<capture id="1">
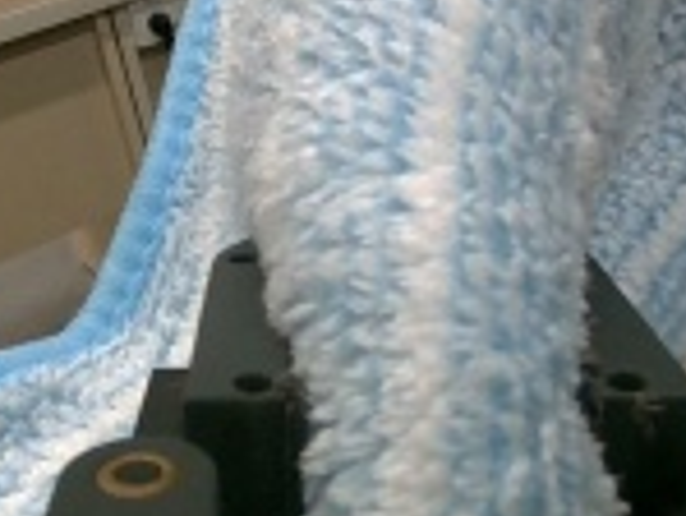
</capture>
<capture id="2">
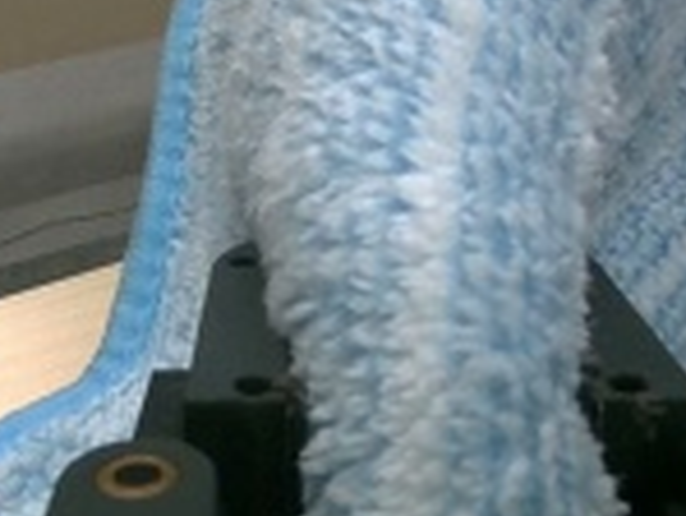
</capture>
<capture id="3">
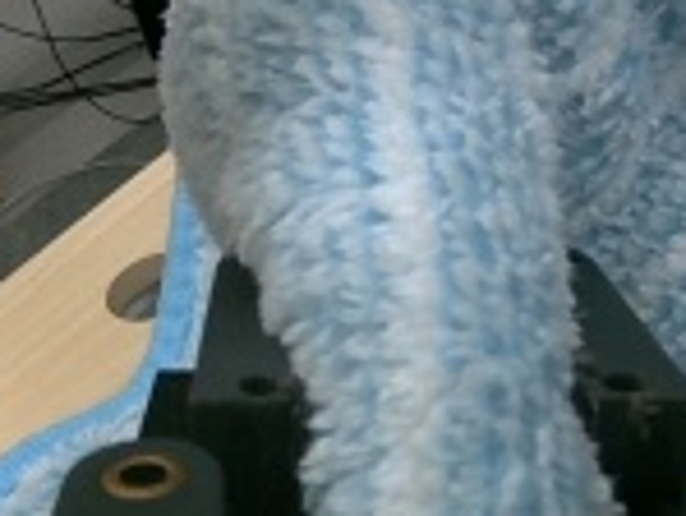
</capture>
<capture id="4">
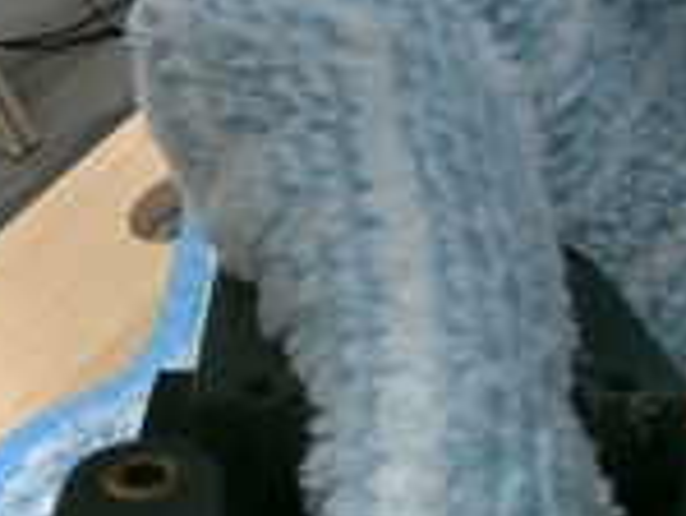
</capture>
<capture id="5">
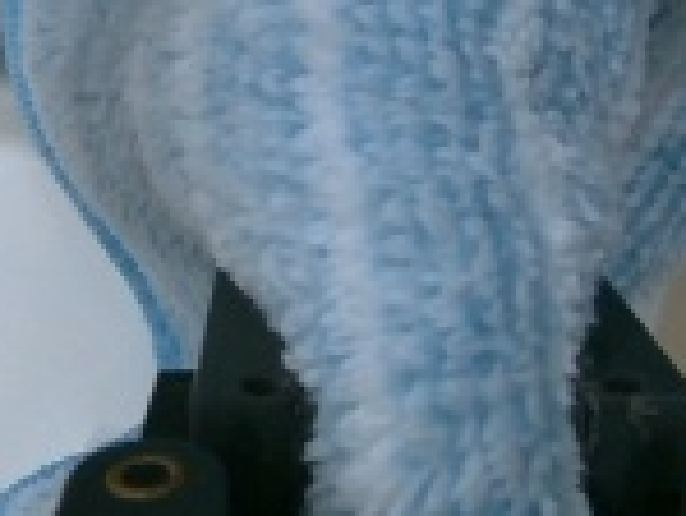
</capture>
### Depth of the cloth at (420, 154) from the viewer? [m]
0.078 m

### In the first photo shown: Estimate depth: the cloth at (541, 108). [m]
0.093 m

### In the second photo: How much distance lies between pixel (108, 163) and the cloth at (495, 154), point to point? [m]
2.075 m

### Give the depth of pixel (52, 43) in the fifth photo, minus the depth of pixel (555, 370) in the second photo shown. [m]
0.036 m

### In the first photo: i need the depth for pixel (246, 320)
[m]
0.089 m

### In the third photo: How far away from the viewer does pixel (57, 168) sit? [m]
1.890 m

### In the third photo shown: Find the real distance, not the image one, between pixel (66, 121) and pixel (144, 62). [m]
0.240 m

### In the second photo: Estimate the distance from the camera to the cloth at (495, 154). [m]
0.088 m

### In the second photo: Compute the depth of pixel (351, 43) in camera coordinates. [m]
0.092 m

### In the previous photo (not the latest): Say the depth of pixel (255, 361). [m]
0.084 m

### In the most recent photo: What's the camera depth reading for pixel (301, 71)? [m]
0.081 m

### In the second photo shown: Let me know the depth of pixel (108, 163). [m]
2.090 m

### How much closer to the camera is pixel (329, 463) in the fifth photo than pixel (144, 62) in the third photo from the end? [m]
2.066 m

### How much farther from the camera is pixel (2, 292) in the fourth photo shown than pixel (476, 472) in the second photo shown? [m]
0.398 m

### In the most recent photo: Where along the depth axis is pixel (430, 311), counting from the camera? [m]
0.074 m

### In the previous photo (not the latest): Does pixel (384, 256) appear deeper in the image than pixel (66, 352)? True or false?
false

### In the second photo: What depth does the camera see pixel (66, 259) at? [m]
1.782 m

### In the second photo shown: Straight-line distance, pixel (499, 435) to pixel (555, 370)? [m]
0.008 m

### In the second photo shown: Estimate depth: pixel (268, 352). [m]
0.084 m

